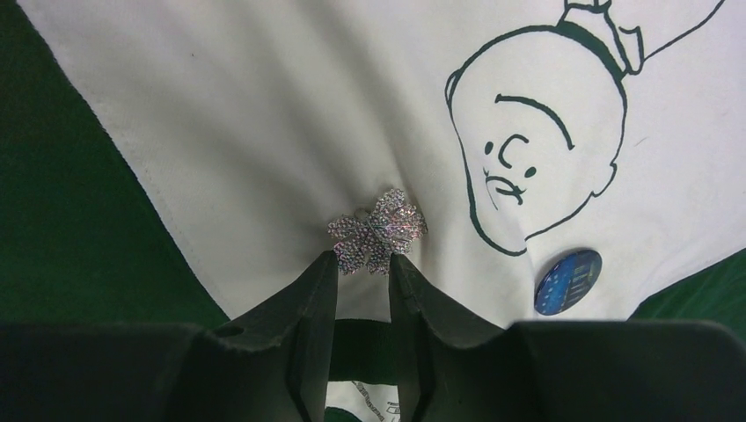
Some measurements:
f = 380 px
The arm must reach the round blue badge, starting from the sparkly silver brooch; which direction across the image is that, left or right?
[A] left
[B] right
[B]
To slide the sparkly silver brooch horizontally in the image until it touches the round blue badge, which way does the sparkly silver brooch move, left or right?
[A] right
[B] left
[A]
